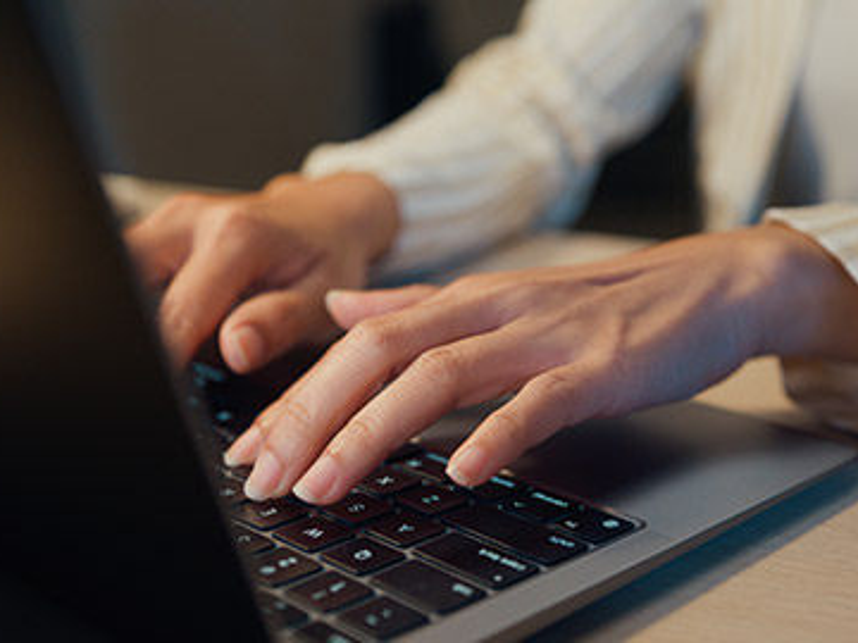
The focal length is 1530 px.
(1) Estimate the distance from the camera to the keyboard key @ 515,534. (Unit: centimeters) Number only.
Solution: 36.1
